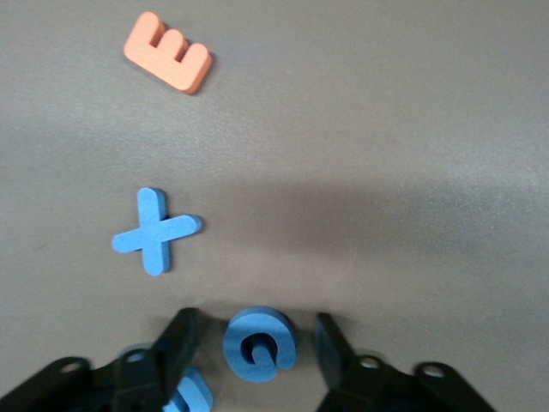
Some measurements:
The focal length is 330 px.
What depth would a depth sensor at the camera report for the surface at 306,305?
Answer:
15.1 cm
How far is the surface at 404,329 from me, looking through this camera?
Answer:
15.0 cm
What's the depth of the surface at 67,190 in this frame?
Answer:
14.9 cm
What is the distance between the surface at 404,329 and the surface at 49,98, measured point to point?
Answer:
18.9 cm
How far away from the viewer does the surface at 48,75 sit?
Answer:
14.4 cm
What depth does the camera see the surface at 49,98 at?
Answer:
14.5 cm
